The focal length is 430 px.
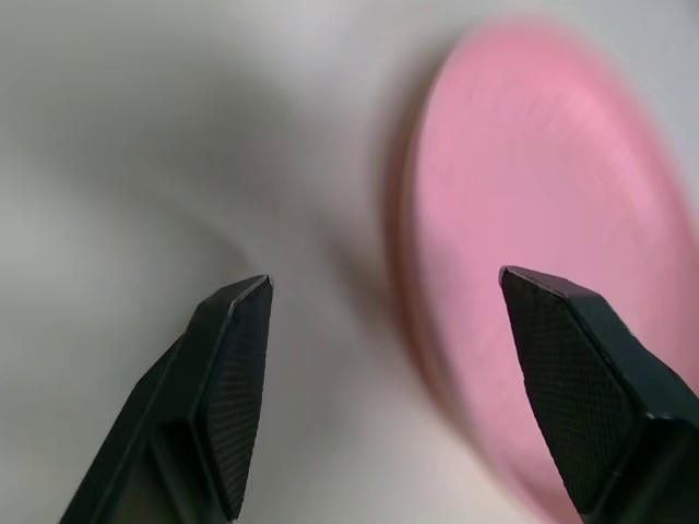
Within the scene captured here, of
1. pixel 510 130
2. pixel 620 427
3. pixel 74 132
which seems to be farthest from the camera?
pixel 510 130

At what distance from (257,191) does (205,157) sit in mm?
16

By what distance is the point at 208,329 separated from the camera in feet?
0.23

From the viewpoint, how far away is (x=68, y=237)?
95 millimetres

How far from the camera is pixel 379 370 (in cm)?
12.3

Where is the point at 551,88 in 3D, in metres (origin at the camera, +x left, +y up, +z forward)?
(-0.098, 0.082, 0.203)

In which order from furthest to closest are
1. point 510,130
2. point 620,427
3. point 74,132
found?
point 510,130, point 74,132, point 620,427

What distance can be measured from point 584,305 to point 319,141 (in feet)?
0.29

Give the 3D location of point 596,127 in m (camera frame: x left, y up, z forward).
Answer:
(-0.130, 0.069, 0.220)

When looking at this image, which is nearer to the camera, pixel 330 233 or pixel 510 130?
pixel 330 233

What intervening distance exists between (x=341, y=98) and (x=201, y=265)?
0.07m

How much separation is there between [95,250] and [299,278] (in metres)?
0.05

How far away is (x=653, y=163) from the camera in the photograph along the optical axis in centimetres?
23.5

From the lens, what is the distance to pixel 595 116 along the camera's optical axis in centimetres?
21.9

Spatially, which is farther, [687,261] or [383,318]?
[687,261]

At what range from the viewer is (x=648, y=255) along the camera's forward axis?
225mm

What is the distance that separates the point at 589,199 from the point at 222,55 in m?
0.18

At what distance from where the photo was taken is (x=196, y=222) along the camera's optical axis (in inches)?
4.19

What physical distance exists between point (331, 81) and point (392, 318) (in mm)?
79

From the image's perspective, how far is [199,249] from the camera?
105 mm

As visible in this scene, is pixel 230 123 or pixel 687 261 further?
pixel 687 261

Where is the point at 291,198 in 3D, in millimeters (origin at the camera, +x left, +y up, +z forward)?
(15, 18, 122)

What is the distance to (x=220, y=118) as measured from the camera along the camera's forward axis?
0.12 metres
